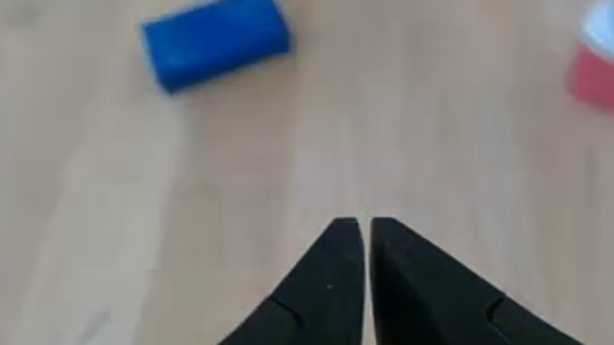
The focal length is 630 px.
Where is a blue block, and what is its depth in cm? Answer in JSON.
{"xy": [208, 41], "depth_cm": 27.6}
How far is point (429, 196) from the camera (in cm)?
23.7
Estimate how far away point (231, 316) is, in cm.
21.8
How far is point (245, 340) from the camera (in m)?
0.064
